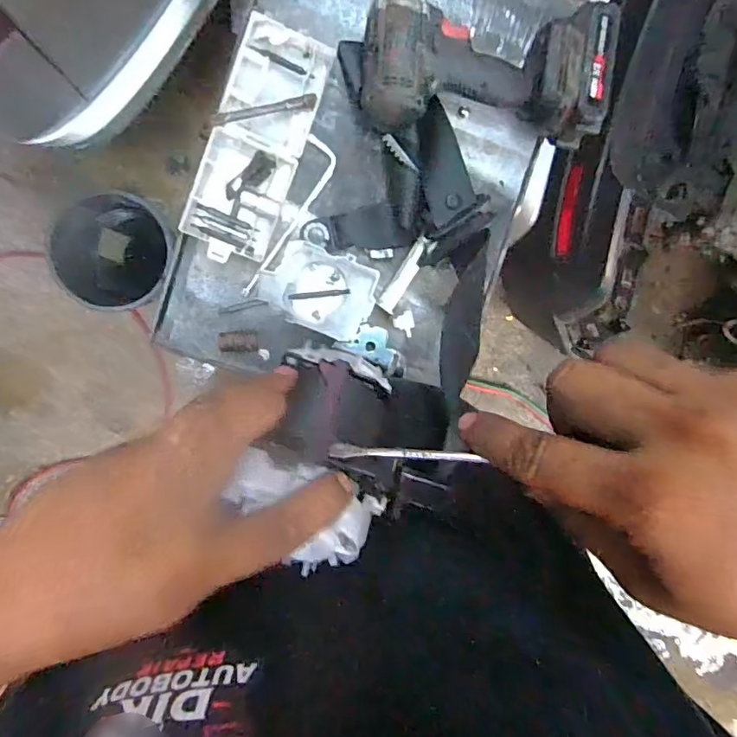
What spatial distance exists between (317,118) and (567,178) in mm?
701

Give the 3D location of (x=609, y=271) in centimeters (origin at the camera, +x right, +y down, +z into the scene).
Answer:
(46.9, -19.0, 102.2)

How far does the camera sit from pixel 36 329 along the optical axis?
1.325m

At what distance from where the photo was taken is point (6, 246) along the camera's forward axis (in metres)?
1.301

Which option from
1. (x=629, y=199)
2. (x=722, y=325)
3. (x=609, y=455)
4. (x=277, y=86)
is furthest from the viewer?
(x=722, y=325)

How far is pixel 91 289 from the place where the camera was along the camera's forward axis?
125.7 centimetres

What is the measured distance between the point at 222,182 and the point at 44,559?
404 millimetres

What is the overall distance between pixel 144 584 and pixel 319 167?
43.4 cm

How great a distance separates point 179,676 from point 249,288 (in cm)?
38.3

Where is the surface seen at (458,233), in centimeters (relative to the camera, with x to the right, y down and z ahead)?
(8.8, -13.2, 51.4)

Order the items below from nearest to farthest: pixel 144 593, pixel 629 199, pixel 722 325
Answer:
pixel 144 593, pixel 629 199, pixel 722 325

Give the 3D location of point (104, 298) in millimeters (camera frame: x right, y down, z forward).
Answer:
(-642, -171, 1275)

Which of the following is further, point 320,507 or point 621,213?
point 621,213

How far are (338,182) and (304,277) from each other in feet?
0.352

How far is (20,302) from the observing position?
1.312 m

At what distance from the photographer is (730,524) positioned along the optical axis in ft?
0.568

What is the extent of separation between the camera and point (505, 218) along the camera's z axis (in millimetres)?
569

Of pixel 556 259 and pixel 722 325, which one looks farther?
pixel 722 325

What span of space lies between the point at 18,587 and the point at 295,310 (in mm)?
365

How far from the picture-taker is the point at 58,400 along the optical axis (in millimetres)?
1364

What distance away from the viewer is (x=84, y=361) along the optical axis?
136.3 cm

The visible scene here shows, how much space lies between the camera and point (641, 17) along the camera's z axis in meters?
0.955

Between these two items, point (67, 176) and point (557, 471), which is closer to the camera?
point (557, 471)
